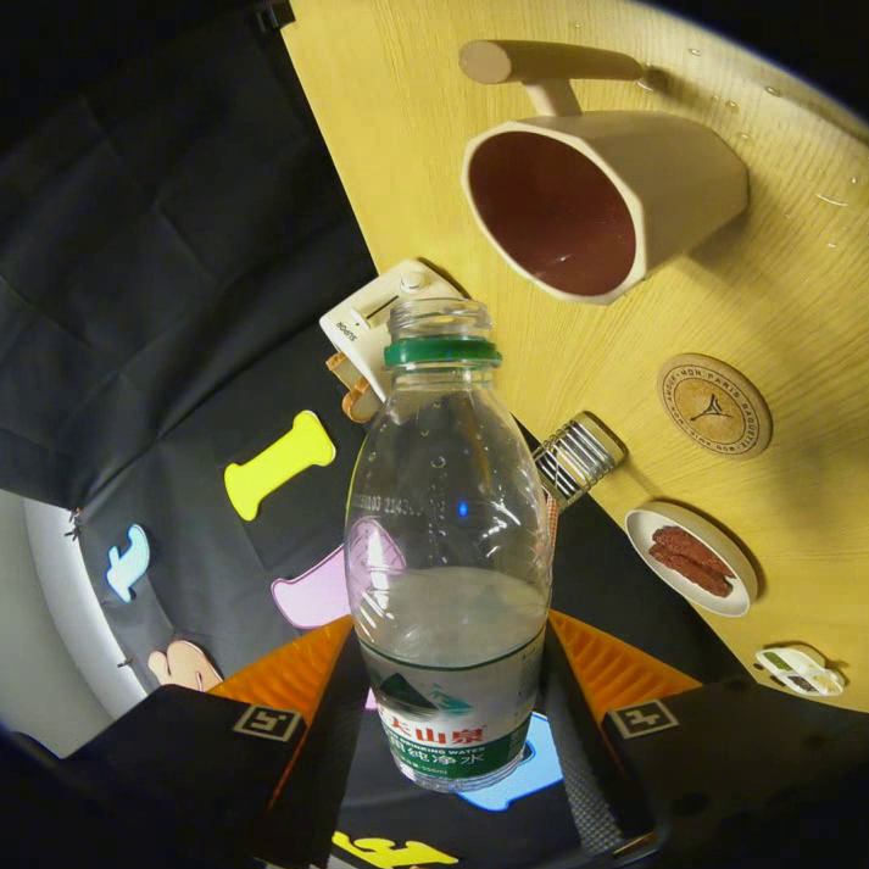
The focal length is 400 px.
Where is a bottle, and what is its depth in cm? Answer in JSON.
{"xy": [445, 507], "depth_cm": 9.5}
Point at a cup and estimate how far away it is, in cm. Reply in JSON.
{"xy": [553, 174], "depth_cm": 13.4}
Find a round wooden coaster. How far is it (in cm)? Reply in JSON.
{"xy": [711, 400], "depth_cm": 24.8}
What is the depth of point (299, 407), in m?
0.822
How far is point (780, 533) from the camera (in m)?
0.257
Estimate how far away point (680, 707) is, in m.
0.064
